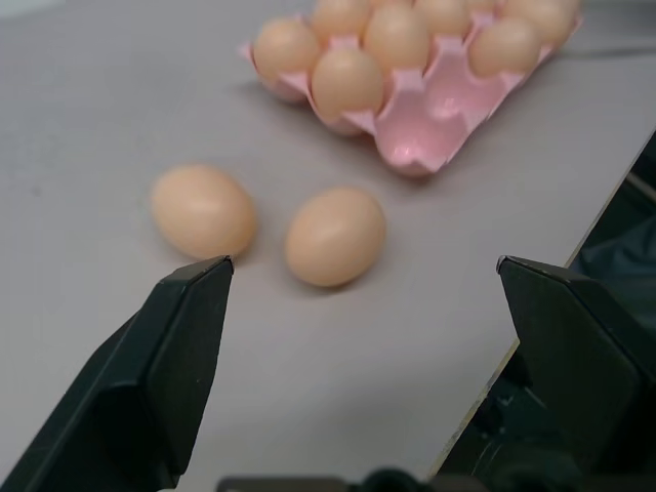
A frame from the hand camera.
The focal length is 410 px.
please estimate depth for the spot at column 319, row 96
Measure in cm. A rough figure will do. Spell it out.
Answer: Twenty-one centimetres.
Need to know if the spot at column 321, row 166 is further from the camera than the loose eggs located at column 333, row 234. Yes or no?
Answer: Yes.
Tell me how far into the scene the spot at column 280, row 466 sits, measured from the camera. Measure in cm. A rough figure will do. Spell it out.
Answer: Thirteen centimetres.
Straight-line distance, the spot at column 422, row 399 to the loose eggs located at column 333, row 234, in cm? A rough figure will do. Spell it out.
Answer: Seven centimetres.
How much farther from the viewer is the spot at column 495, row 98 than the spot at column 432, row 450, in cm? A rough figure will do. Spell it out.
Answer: Eight centimetres.
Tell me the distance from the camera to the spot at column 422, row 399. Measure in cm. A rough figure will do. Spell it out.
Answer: Fifteen centimetres.
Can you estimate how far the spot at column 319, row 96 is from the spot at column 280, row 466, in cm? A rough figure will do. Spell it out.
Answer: Seventeen centimetres.
